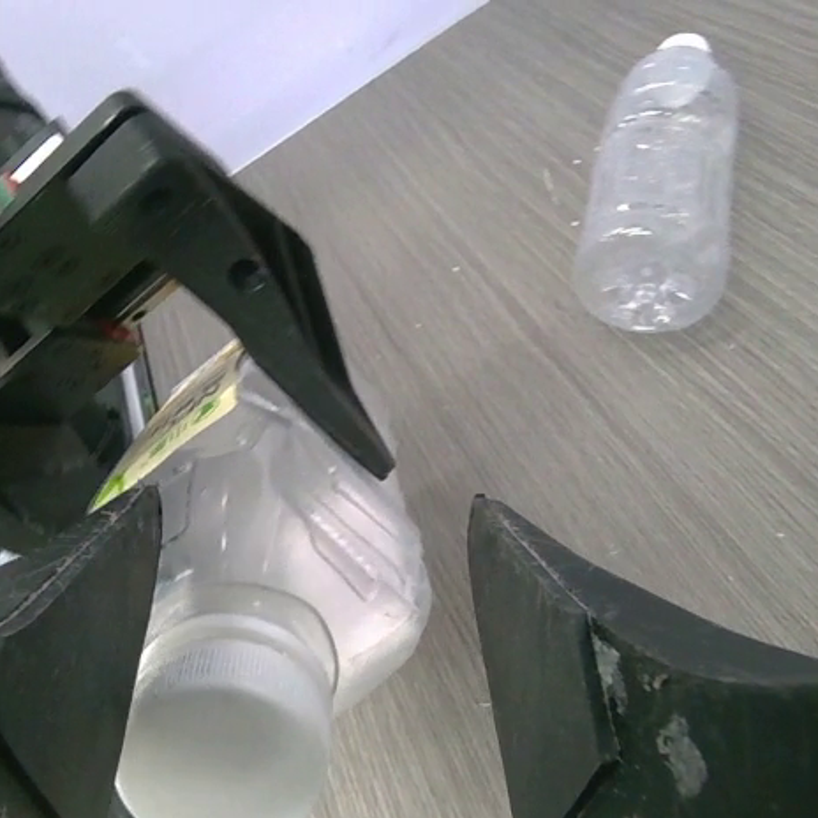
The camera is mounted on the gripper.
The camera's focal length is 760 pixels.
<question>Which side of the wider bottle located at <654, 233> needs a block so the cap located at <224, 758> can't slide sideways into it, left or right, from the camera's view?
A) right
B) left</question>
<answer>B</answer>
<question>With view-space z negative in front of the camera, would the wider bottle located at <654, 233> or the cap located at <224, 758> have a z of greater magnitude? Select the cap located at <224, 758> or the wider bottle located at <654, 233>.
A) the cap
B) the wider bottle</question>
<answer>B</answer>
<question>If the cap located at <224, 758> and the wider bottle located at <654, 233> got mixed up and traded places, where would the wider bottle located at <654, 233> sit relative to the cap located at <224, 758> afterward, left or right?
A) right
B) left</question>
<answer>B</answer>
